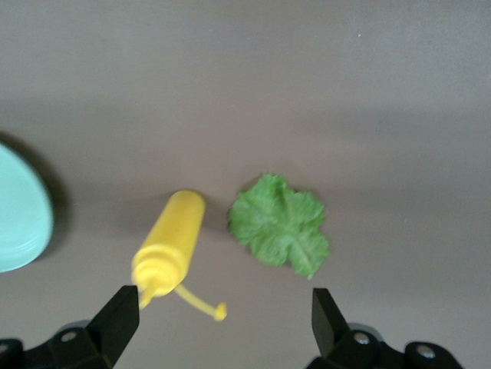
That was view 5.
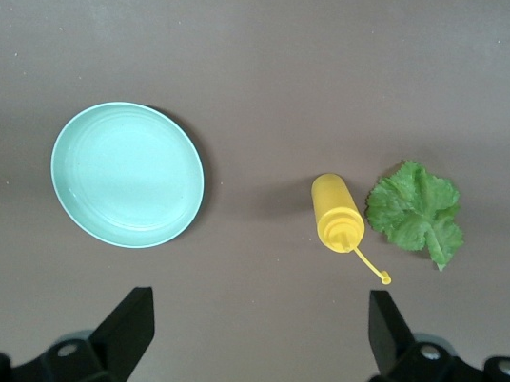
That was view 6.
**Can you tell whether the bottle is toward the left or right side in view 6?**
Right.

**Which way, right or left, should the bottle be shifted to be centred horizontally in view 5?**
Right.

